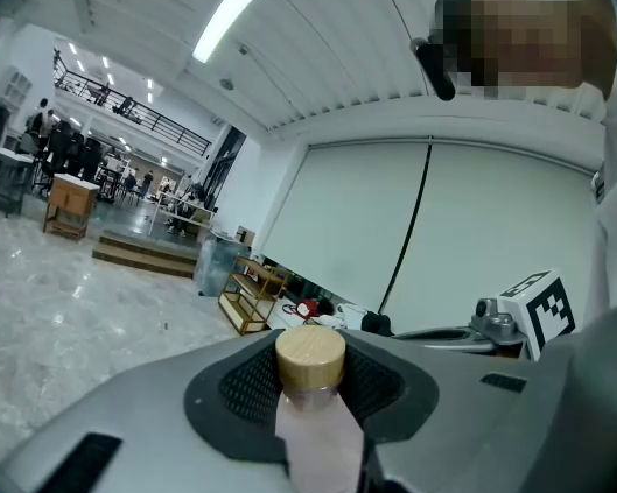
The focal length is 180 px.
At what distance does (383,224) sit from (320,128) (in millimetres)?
1515

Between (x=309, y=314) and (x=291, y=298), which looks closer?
(x=309, y=314)

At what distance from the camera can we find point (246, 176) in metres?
3.07

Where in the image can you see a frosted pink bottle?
(318,443)

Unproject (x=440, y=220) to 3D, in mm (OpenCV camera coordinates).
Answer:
(1094, -211, 1265)

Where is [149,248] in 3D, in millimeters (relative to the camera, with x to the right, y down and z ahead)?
(-2263, 39, 2011)

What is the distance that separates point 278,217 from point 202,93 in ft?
7.76

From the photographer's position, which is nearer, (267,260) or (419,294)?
(419,294)

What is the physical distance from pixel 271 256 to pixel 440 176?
6.949ft

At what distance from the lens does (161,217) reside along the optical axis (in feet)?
11.59

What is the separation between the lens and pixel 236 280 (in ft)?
6.07

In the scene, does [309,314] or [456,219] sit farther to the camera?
[309,314]

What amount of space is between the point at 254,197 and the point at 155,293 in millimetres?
1904

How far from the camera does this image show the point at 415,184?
1446 mm

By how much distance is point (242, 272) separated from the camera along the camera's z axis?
7.400ft

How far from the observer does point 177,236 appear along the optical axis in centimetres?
300.8

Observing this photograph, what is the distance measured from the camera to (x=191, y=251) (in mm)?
2660

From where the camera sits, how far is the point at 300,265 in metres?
2.04
